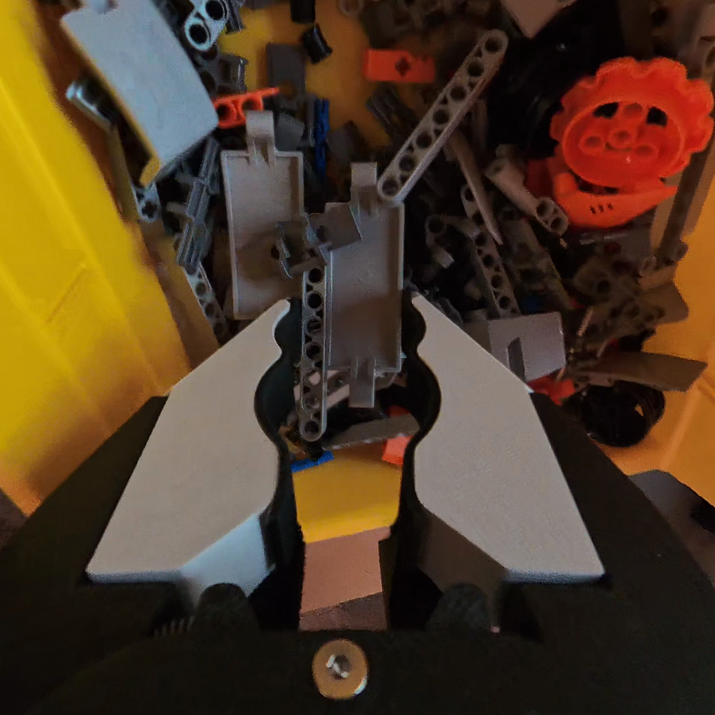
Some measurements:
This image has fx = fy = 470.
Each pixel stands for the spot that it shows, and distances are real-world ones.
Input: How far is the point at column 315, row 342 from the point at column 539, row 102?
Output: Just about 3.7 inches.
Input: Find out if the point at column 554, row 673 is farther than 1 inch from the camera
Output: yes
Input: What distance separates the point at column 405, row 31 from the point at column 345, row 248?
Output: roughly 2.5 inches
Input: How far off is the point at column 572, row 633 from the point at column 554, row 673?
Output: Around 0.3 inches.
